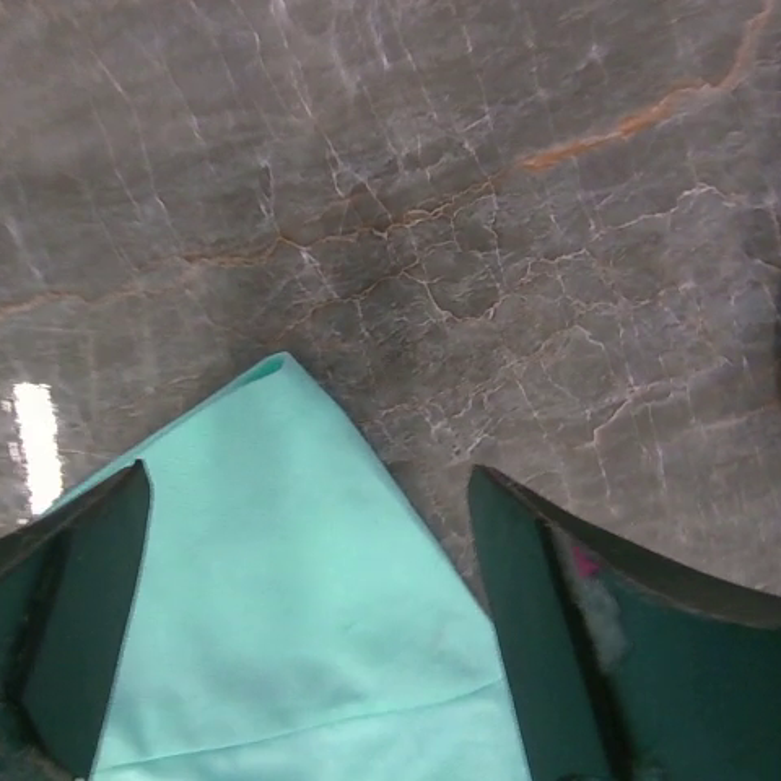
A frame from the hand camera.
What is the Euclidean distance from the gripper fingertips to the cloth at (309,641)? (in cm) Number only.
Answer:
10
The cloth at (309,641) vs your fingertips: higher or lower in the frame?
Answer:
lower
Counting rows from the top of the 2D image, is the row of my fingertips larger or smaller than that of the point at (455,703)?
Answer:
smaller
